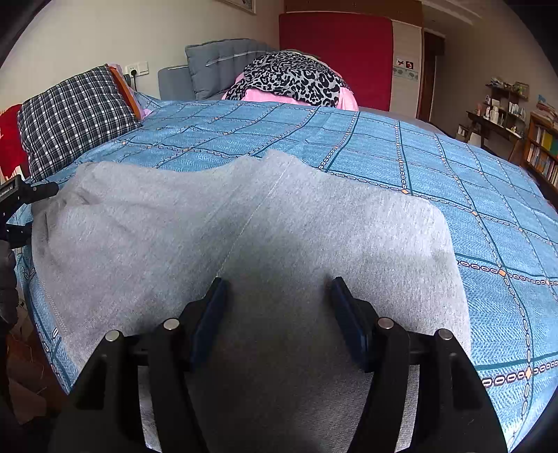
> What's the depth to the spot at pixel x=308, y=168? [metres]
0.192 metres
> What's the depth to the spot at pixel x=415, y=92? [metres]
2.562 metres
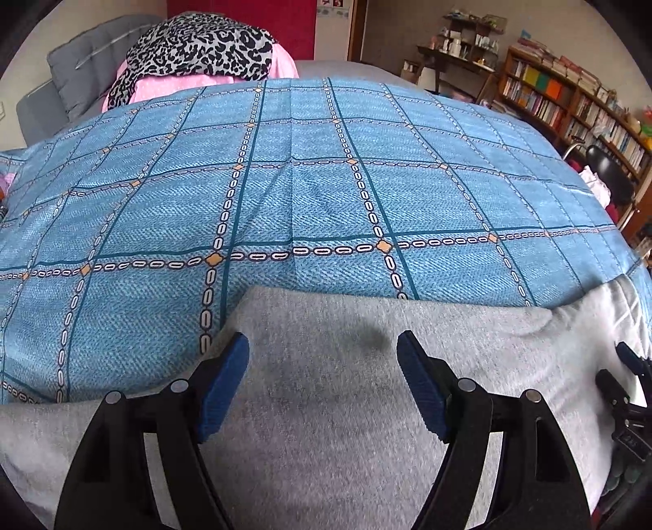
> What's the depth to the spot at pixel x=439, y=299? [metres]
0.169 metres
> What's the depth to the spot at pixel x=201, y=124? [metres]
0.315 metres
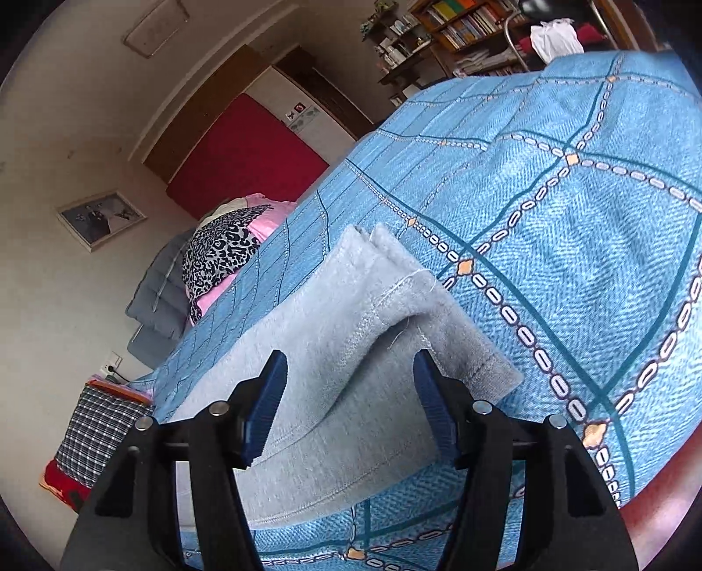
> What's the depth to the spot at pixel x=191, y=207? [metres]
3.368 metres
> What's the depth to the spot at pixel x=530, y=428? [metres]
0.064 metres
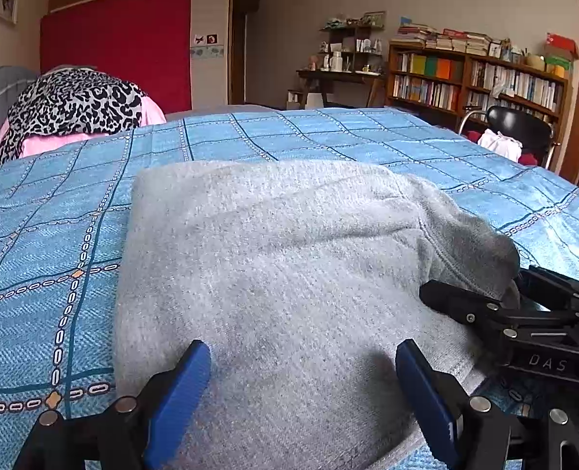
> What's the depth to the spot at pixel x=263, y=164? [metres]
0.220 metres
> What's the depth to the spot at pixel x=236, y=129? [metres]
0.669 metres
